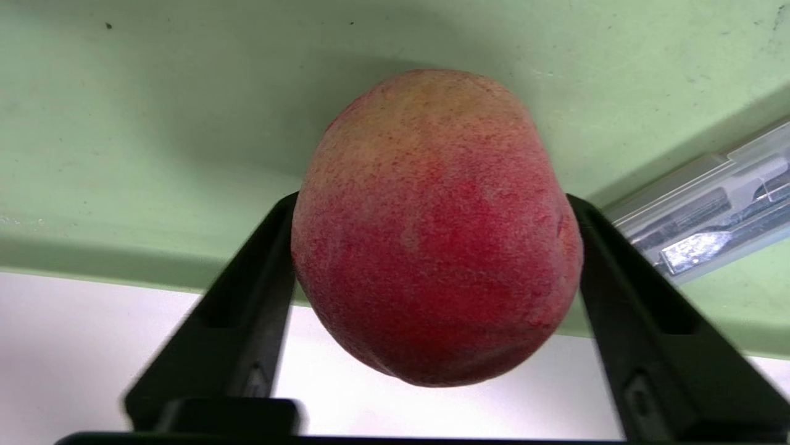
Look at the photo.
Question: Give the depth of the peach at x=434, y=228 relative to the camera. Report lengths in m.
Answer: about 0.074 metres

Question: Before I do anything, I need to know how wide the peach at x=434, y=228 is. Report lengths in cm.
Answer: about 5.8 centimetres

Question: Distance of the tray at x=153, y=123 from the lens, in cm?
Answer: about 12.5 centimetres

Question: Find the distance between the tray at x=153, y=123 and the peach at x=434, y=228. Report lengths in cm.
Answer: about 10.3 centimetres

